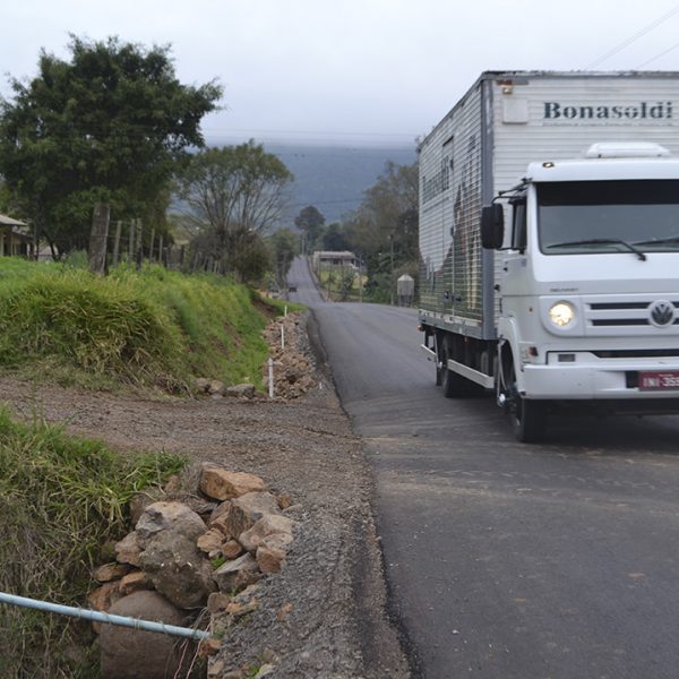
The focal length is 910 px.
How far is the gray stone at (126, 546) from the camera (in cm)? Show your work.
Edge pixels: (133, 530), (133, 567)
True size ≈ 24.0 cm
Size in the image = 567 − 530 = 37 px
Distance = focal length × true size / size in the image = 910 × 24.0 / 37 = 590.3 cm
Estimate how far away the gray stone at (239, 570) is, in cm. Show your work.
Edge pixels: (216, 583), (257, 564)
True size ≈ 27.0 cm
Size in the image = √((257 − 216)² + (583 − 564)²) = 45 px
Distance = focal length × true size / size in the image = 910 × 27.0 / 45 = 546.0 cm
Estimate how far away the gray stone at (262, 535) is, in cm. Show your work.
Edge pixels: (239, 537), (292, 525)
True size ≈ 35.3 cm
Size in the image = √((292 − 239)² + (537 − 525)²) = 54 px
Distance = focal length × true size / size in the image = 910 × 35.3 / 54 = 594.9 cm
